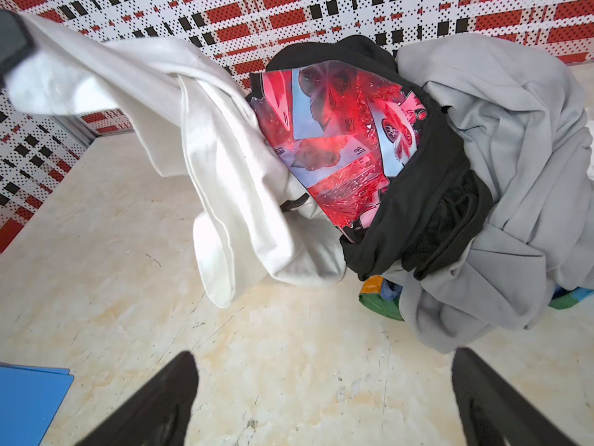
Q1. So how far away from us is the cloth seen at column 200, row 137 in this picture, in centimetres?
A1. 19.0 cm

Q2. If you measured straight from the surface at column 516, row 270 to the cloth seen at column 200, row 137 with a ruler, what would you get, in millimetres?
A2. 250 mm

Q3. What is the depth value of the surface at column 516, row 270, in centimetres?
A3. 20.4 cm

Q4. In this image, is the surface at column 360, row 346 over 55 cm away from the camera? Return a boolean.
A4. false

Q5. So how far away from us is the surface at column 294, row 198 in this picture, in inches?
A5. 9.3 in

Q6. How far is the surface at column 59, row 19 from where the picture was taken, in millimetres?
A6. 593 mm

